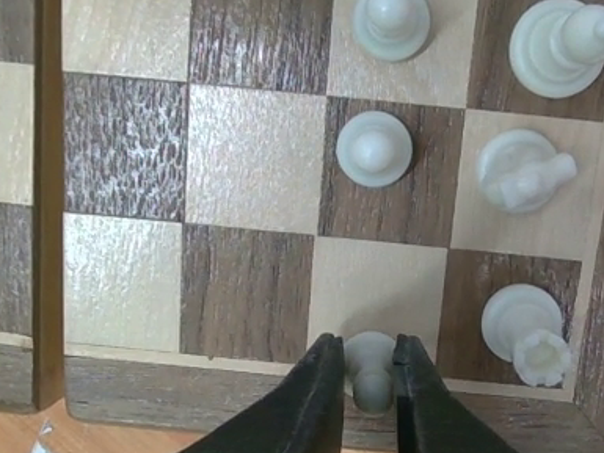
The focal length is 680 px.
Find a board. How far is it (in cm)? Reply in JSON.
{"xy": [239, 254], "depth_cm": 15.3}
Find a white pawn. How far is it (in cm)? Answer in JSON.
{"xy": [391, 14], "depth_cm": 12.0}
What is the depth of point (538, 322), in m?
0.145
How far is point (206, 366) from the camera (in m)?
0.158
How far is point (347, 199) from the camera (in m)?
0.150
